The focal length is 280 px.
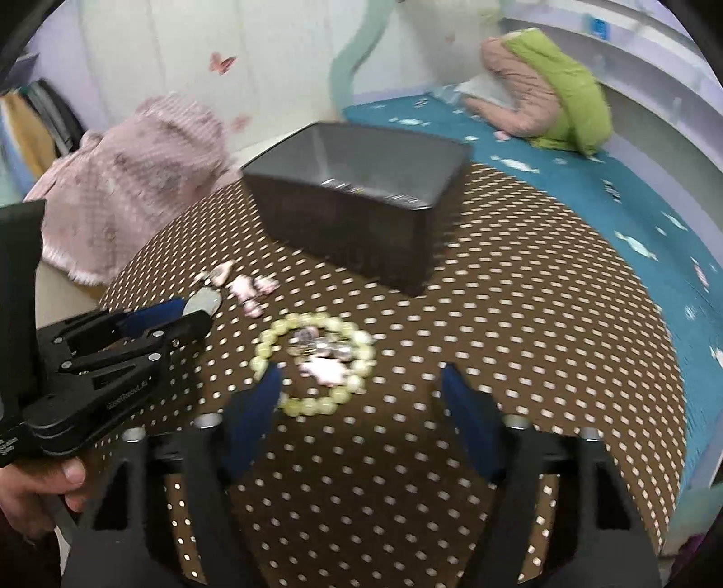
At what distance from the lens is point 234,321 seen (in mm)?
183

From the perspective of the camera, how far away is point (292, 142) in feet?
0.675

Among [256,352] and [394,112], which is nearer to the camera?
[256,352]

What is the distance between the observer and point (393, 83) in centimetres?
119.0

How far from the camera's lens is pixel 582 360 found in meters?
0.131

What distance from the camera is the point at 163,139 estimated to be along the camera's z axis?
0.650m

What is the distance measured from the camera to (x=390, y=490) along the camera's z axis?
0.362 ft

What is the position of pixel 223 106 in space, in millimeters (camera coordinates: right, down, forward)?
(-665, -903, 994)

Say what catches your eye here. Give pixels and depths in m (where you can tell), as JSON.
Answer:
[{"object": "dark metal box", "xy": [361, 199], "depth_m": 0.135}, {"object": "bracelet", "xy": [316, 362]}]

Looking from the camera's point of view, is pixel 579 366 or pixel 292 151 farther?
pixel 292 151

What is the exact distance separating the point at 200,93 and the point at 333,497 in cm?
149.7

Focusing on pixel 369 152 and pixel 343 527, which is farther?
pixel 369 152

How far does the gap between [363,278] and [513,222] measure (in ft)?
0.463

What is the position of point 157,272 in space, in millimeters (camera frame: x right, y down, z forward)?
(-206, -23, 228)

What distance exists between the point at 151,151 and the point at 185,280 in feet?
2.374

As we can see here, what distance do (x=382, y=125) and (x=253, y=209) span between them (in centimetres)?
102.4

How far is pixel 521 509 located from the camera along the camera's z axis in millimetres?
38

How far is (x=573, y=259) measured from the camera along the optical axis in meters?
0.178
